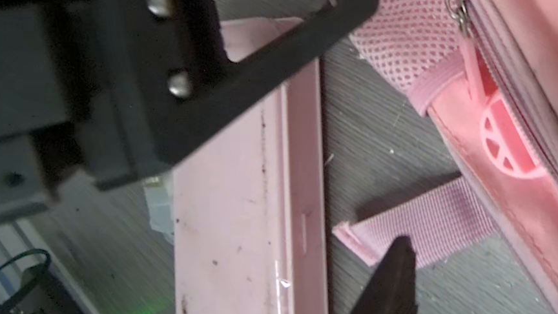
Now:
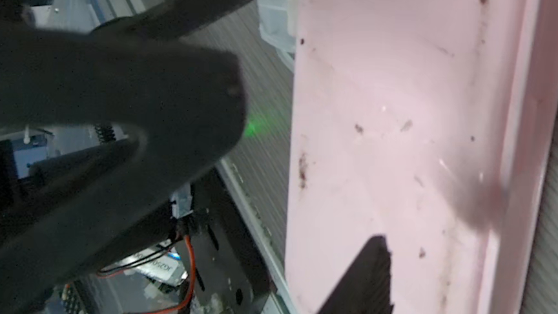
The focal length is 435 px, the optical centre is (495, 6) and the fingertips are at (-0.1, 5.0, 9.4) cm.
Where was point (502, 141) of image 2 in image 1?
[284, 239]
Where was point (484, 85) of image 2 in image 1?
[270, 213]
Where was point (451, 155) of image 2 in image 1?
[261, 256]
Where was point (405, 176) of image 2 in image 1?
[242, 280]
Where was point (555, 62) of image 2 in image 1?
[316, 191]
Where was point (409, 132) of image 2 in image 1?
[241, 252]
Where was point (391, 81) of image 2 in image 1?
[228, 227]
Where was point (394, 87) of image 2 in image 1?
[230, 230]
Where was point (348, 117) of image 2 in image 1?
[208, 258]
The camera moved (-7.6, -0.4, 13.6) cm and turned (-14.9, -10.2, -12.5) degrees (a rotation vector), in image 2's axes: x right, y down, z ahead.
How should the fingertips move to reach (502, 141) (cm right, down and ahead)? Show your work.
Match in image 1: (284, 239)
Lens distortion: small
Without the rotation = (284, 239) rotated by (14.9, 10.2, 12.5) degrees = (359, 64)
Shift in x = 359 − 502 = -143 px
Pixels from centre = 359 − 495 = -136 px
Depth = (focal length × move right − pixels from centre × move ahead) ÷ shift = (435 × (-7.6) − (-136) × 13.6) ÷ (-143) = (-3306 − (-1849.6)) ÷ (-143) = -1456.4 ÷ (-143) = 10.2 cm
Right of the camera ≈ 0.2 cm
Down from the camera ≈ 3.0 cm
Offset = (right, down, depth) − fingertips = (0.2, 3.0, 10.2) − (-0.1, 5.0, 9.4) = (0.3, -2.0, 0.8) cm
Between the fingers? no
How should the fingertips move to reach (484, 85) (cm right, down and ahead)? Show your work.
Match in image 1: (270, 213)
Lens distortion: small
Without the rotation = (270, 213) rotated by (14.9, 10.2, 12.5) degrees = (350, 41)
Shift in x = 350 − 484 = -134 px
Pixels from centre = 350 − 495 = -145 px
Depth = (focal length × move right − pixels from centre × move ahead) ÷ shift = (435 × (-7.6) − (-145) × 13.6) ÷ (-134) = (-3306 − (-1972)) ÷ (-134) = -1334 ÷ (-134) = 10.0 cm
Right of the camera = (x − centre x) × depth ÷ focal length = (484 − 495) × 10.0 ÷ 435 = -0.3 cm
Down from the camera = (y − centre y) × depth ÷ focal length = (85 − 6) × 10.0 ÷ 435 = 1.8 cm
Offset = (right, down, depth) − fingertips = (-0.3, 1.8, 10.0) − (-0.1, 5.0, 9.4) = (-0.2, -3.2, 0.6) cm
Between the fingers? no
